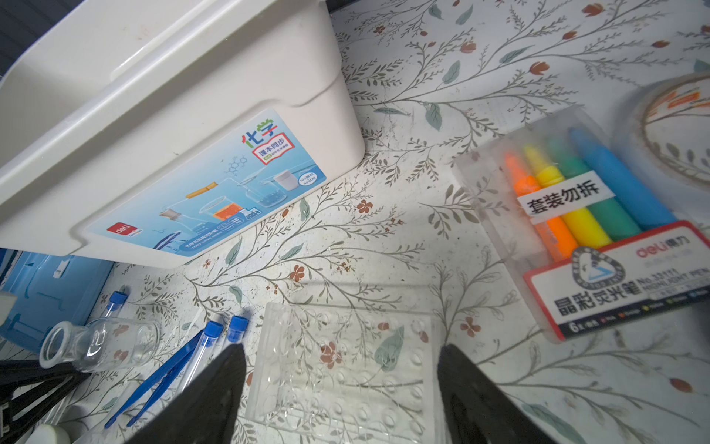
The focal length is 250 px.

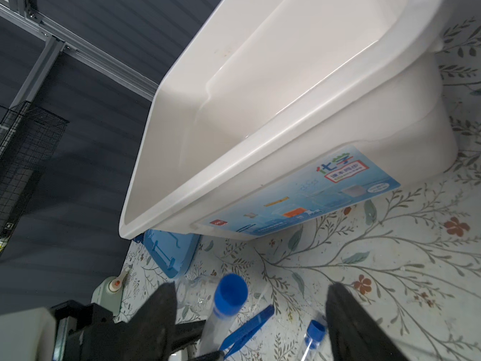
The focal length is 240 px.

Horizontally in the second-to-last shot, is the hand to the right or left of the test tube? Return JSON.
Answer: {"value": "right"}
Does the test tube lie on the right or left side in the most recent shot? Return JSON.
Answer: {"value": "right"}
